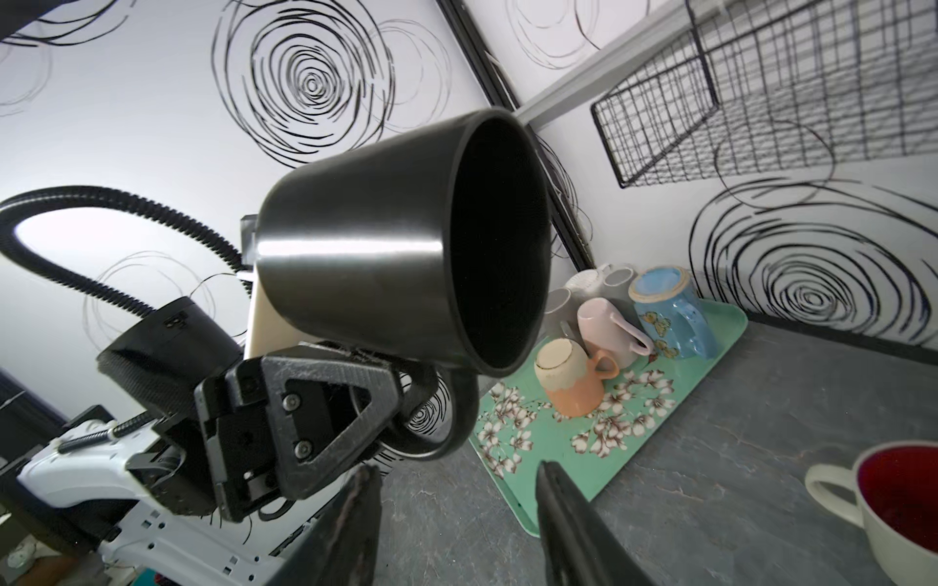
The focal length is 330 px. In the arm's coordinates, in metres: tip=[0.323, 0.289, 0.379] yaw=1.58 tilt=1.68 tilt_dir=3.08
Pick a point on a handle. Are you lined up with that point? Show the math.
Handle: pixel (457, 421)
Spot straight below the gripper: below the image
Error right in the image ≈ -0.002 m
Error up in the image ≈ 0.028 m
Image right, in the arm's axes = (cos(yaw), sin(yaw)) = (cos(1.58), sin(1.58)) = (-0.009, 1.000)
Image up, in the arm's axes = (-sin(yaw), cos(yaw)) = (-1.000, -0.009)
Move = error right · image right + error up · image up = -0.002 · (-0.009, 1.000) + 0.028 · (-1.000, -0.009) = (-0.028, -0.002) m
New position = tip + move = (0.323, 0.289) + (-0.028, -0.002) = (0.295, 0.287) m
Distance to move = √((-0.028)² + (-0.002)²) = 0.028 m
Lined up (within 0.02 m)? 0.028 ≥ 0.02, so no
